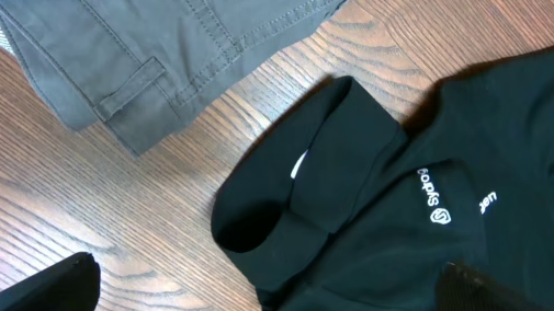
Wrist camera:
I wonder if the spot at 80,289 is further away from the camera than the spot at 496,212. no
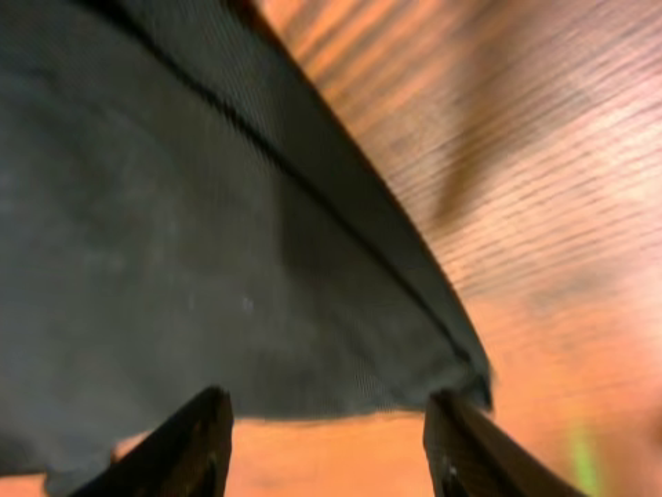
I wonder if the spot at 42,185 is further away from the camera than the spot at 94,44. yes
